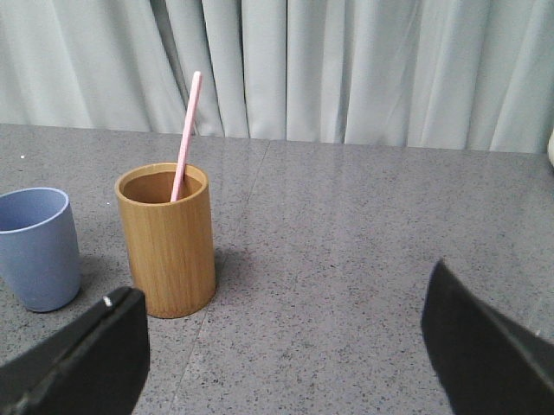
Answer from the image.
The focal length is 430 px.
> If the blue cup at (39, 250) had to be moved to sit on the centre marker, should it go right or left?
right
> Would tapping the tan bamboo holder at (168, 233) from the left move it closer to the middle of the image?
yes
